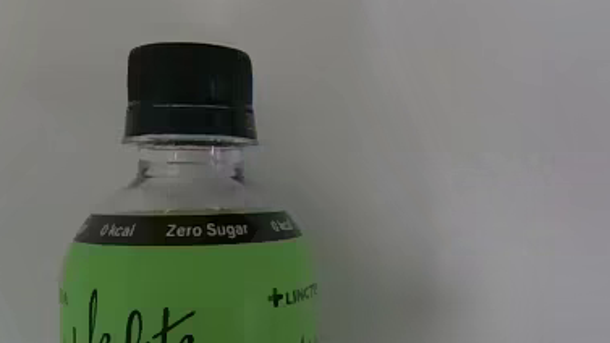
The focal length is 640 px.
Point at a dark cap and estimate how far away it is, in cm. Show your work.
Pixel: (160, 88)
Opposite edges: (129, 90), (252, 91)
Apparent span = √((252 − 129)² + (91 − 90)²) = 123 px
Actual span ≈ 2.9 cm
Distance = focal length × actual span ÷ apparent span = 640 × 2.9 ÷ 123 = 15.1 cm
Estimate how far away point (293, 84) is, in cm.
18.7
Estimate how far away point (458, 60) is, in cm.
18.8
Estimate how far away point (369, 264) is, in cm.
19.3
